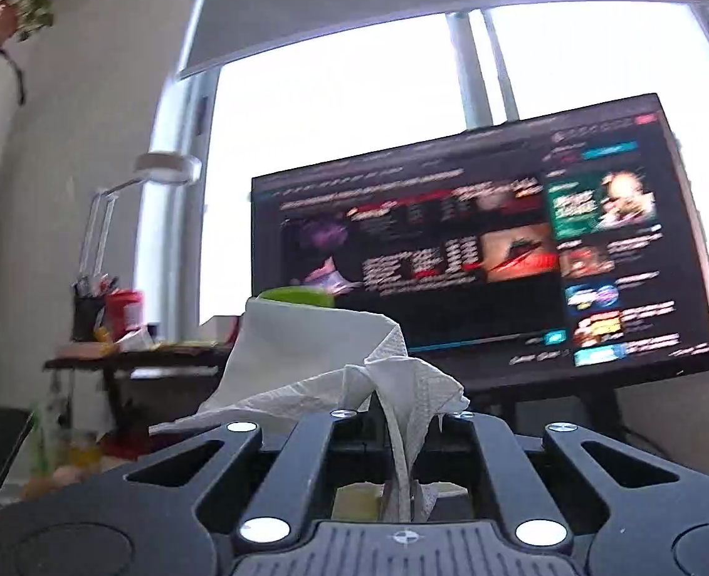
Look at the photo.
Input: What depth would a depth sensor at the camera report for the surface at x=46, y=401?
a: 65.2 cm
b: 127.7 cm
c: 490.1 cm
d: 250.2 cm
Output: a
Input: I need the actual distance from the surface at x=46, y=401 to the surface at x=417, y=432, not the on-screen one.
a: 146.3 cm
b: 273.0 cm
c: 78.4 cm
Output: c
Input: Where along the depth axis is the surface at x=331, y=219, counting from the camera?
a: 61.8 cm
b: 23.9 cm
c: 99.2 cm
d: 38.5 cm
Output: a
Input: If I drew a straight line from the surface at x=73, y=214 to the surface at x=570, y=472, how long would it be?
a: 119.6 cm
b: 68.2 cm
c: 38.9 cm
Output: a
Input: Looking at this photo, is the surface at x=570, y=472 or the surface at x=557, y=248 farther from where the picture was taken?
a: the surface at x=557, y=248
b: the surface at x=570, y=472
Output: a
